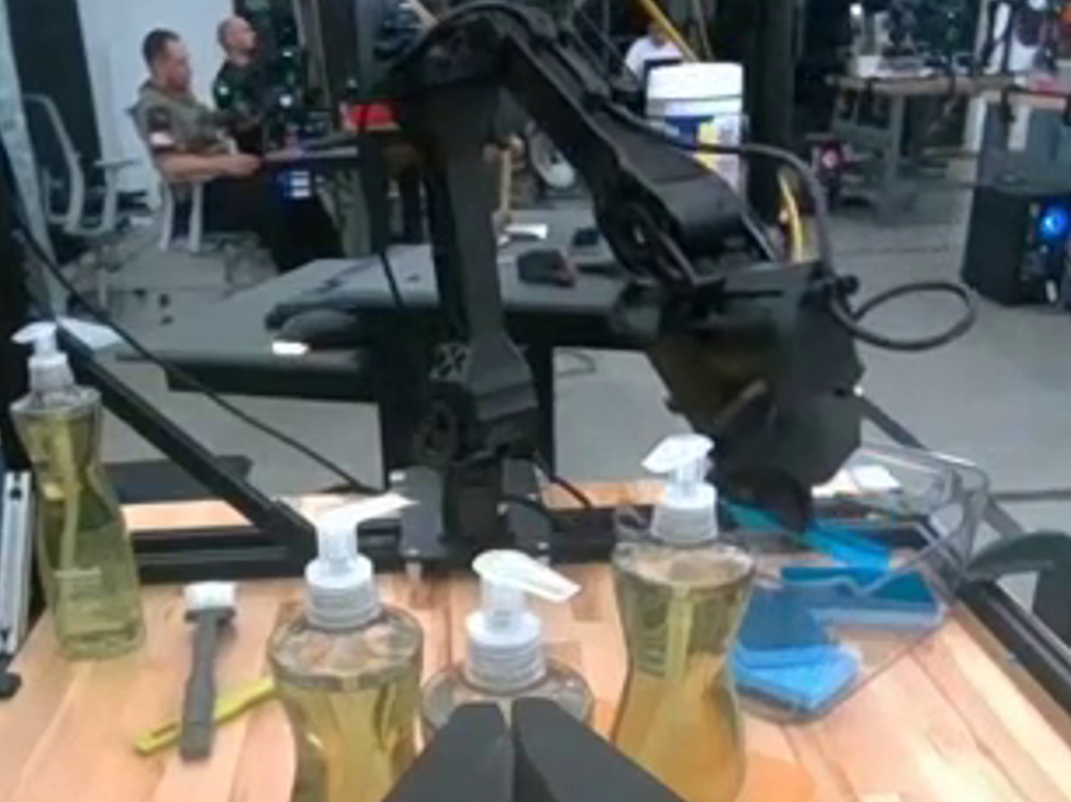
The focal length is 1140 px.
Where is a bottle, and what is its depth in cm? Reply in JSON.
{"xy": [89, 579], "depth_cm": 84.2}
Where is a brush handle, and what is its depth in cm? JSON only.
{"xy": [197, 705], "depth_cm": 77.2}
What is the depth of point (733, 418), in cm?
70.8
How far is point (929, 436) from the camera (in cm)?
357.5
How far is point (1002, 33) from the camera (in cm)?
535.7
